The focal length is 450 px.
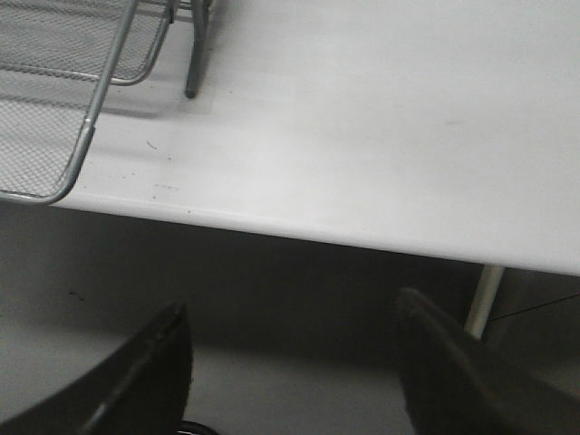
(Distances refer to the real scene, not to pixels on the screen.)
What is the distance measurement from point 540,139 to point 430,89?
10.8 centimetres

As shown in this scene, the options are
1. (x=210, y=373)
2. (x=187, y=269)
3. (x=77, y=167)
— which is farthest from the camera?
(x=187, y=269)

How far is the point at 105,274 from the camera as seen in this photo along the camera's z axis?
1087mm

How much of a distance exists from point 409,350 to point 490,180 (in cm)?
33.1

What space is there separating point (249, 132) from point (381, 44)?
0.532 feet

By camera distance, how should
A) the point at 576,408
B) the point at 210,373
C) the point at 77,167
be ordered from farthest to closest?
the point at 210,373 → the point at 77,167 → the point at 576,408

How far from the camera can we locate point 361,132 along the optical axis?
0.40m

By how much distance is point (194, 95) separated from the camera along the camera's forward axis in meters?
0.41

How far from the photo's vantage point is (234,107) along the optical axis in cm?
40.9

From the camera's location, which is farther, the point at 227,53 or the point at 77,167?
the point at 227,53

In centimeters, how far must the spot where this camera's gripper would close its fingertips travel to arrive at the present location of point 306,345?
96.9

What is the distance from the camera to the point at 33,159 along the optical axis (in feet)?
1.25

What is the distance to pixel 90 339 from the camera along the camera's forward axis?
103.6 cm

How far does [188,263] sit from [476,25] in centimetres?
83.9

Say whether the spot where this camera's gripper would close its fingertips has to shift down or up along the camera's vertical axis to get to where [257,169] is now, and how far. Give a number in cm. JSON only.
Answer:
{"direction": "up", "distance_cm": 6.4}

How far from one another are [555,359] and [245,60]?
62.2cm

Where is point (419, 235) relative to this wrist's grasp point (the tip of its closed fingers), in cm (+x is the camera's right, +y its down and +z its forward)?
(10.6, -0.9, 25.4)

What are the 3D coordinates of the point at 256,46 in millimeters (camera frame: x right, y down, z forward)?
(-30, -156, 435)

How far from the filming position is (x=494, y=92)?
16.74 inches

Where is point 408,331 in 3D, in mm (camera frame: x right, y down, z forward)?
(27, 28, 100)

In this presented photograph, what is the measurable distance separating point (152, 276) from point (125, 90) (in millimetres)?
749

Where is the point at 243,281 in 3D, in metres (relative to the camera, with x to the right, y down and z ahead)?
(-0.107, 0.181, 1.088)

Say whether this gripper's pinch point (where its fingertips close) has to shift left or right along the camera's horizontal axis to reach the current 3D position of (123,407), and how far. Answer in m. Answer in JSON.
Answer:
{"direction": "left", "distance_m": 0.029}

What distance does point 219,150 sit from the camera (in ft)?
1.29

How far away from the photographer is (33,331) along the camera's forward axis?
40.98 inches

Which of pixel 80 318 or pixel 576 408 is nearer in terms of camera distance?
pixel 576 408
